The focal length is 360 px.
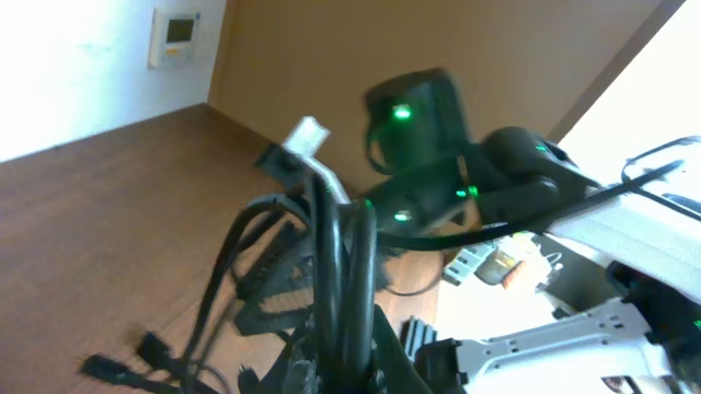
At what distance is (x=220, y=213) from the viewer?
0.710 m

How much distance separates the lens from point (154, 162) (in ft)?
2.451

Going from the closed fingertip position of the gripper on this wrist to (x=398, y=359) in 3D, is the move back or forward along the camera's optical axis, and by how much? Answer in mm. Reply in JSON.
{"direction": "back", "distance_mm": 30}

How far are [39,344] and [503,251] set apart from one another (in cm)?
249.8

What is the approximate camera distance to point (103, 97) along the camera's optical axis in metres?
0.709

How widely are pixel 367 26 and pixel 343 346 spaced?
0.857 meters

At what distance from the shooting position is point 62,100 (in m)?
0.635

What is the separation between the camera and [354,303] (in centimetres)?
8.1

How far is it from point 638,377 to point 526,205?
252 mm

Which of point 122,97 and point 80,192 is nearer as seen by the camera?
point 80,192

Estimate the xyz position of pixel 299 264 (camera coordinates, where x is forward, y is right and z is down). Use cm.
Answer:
(22.1, -3.2, 4.1)

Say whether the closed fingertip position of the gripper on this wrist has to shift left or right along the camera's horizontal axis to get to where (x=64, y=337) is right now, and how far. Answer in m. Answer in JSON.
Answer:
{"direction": "left", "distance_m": 0.350}

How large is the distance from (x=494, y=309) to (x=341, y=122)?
2008 mm

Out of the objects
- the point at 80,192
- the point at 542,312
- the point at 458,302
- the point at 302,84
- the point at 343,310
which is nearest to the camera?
the point at 343,310

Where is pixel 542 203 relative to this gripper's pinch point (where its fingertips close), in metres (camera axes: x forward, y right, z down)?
(0.160, 0.139, -0.030)

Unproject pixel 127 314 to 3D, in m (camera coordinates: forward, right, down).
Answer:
(0.483, -0.306, 0.160)

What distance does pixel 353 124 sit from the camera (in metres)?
0.933

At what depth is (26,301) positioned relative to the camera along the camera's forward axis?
0.443 meters

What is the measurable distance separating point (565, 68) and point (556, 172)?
23.56 inches

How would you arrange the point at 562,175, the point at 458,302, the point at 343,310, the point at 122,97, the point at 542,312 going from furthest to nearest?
the point at 542,312 > the point at 458,302 > the point at 122,97 > the point at 562,175 > the point at 343,310

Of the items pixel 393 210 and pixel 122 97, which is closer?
pixel 393 210

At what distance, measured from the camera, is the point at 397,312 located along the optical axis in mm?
701

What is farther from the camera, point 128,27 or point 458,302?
point 458,302

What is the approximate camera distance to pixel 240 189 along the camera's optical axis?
0.794 metres

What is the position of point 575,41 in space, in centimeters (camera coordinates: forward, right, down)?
(69.4, 44.2, -31.0)

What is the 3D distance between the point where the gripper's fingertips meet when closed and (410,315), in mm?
655

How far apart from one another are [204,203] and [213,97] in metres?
0.463
